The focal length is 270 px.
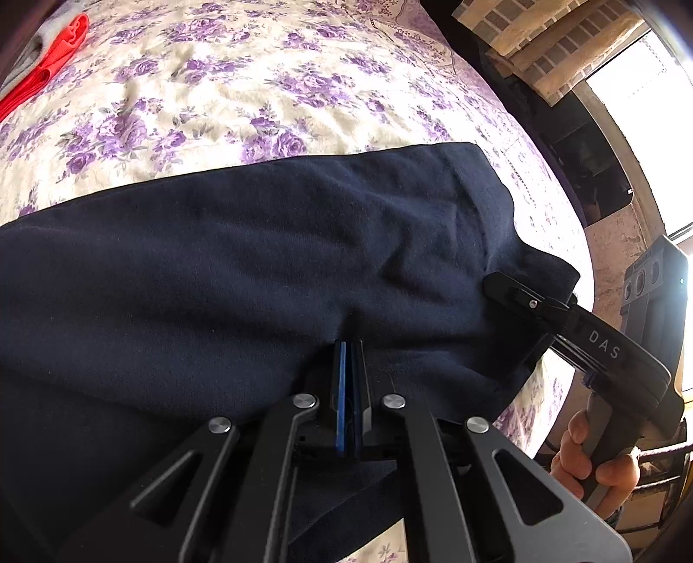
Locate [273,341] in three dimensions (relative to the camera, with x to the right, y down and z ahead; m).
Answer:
(-0.028, 0.023, 0.102)

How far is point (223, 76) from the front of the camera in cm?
13.4

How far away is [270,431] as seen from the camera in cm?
6.1

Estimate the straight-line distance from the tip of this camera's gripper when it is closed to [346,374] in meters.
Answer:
0.035

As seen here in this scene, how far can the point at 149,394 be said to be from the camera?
0.073m

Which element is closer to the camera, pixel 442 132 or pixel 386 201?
pixel 386 201

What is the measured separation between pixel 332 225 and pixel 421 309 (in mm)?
60

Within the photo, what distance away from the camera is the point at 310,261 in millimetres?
114

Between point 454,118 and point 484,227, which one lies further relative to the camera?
point 454,118

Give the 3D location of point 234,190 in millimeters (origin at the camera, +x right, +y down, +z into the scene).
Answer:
(-49, -41, 106)

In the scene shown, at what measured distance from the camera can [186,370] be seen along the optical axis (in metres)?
0.083

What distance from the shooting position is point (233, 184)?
0.106m

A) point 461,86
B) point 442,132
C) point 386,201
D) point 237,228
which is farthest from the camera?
point 461,86

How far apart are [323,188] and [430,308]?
80 millimetres

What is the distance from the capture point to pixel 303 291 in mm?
110

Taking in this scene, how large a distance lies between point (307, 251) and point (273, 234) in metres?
0.016

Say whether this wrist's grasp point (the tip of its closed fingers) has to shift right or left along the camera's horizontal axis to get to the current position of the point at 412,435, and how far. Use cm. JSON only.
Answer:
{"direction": "right", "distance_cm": 1.8}

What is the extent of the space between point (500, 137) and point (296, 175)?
32.5 cm

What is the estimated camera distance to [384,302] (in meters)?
0.123

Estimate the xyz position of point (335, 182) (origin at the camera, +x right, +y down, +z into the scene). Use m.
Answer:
(-0.004, -0.049, 0.122)

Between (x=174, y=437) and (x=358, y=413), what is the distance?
7.1 centimetres

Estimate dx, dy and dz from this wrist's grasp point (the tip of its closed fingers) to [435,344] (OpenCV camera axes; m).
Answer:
(0.048, -0.003, 0.002)

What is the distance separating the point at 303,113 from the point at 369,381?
0.533ft

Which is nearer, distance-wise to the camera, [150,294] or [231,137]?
[150,294]

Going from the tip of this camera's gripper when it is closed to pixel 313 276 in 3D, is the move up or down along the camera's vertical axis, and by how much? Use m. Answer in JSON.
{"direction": "up", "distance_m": 0.038}

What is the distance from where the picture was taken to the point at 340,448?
63mm

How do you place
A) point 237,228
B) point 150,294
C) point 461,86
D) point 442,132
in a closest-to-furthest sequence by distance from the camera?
point 150,294, point 237,228, point 442,132, point 461,86
